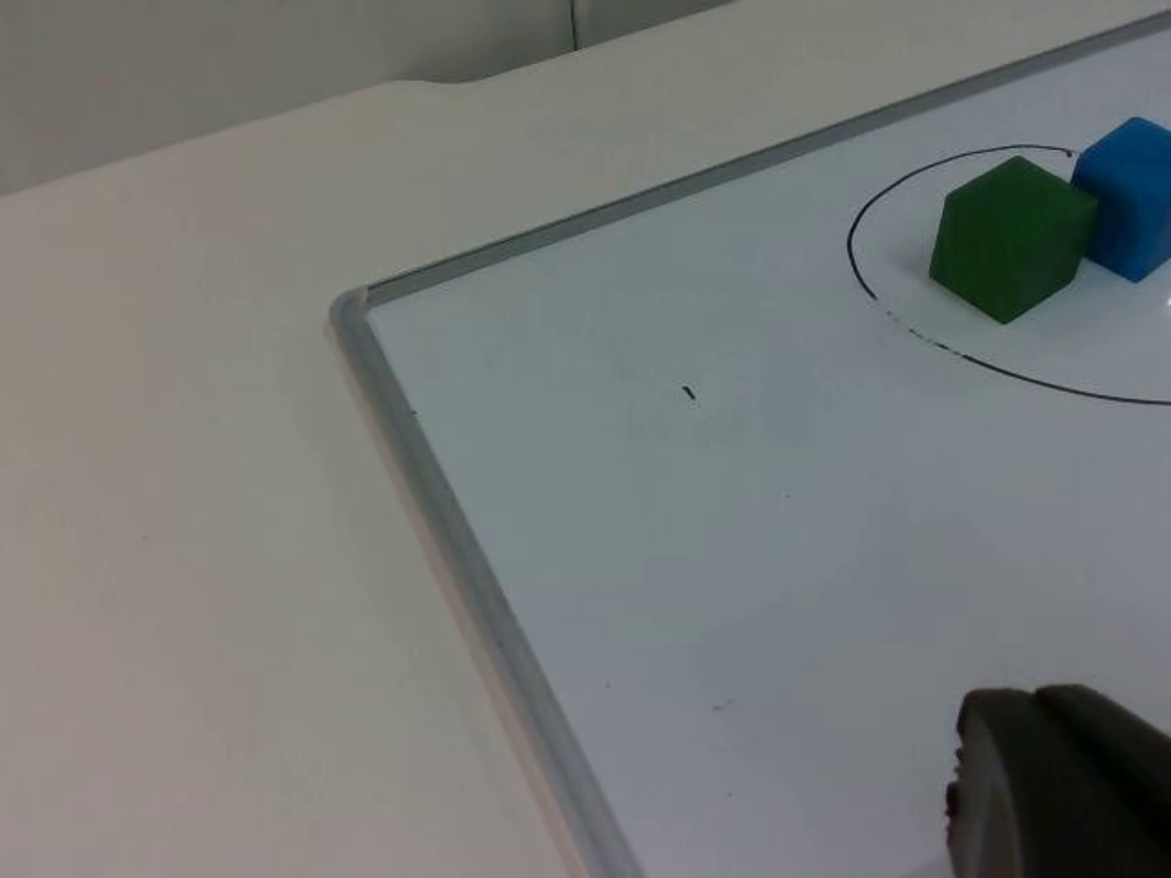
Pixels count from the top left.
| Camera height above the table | 381 mm. |
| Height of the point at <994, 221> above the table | 51 mm. |
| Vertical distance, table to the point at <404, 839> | 0 mm. |
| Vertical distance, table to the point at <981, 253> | 35 mm. |
